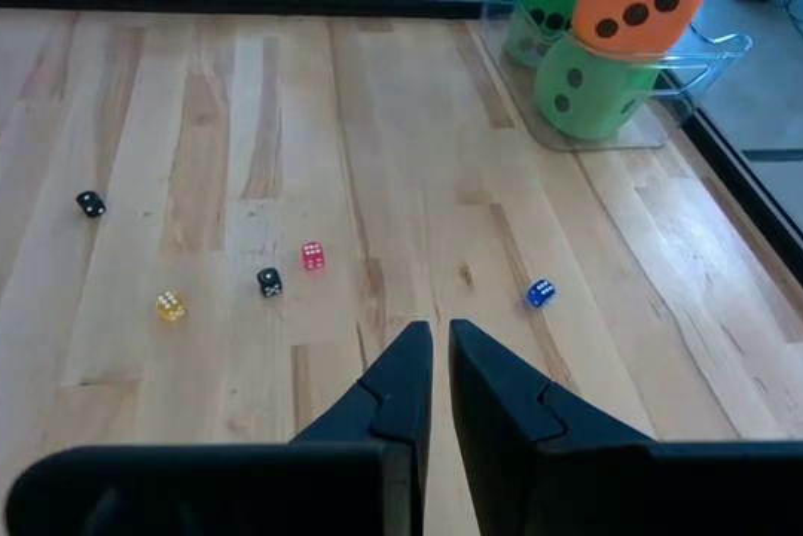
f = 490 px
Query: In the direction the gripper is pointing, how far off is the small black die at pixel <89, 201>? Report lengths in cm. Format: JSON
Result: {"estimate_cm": 24.0}
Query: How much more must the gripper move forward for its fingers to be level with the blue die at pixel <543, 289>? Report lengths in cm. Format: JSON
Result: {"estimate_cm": 21.8}
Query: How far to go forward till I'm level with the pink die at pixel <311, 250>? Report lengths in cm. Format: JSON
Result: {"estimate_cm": 23.2}
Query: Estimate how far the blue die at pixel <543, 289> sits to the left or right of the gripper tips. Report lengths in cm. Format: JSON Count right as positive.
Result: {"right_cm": 8.7}
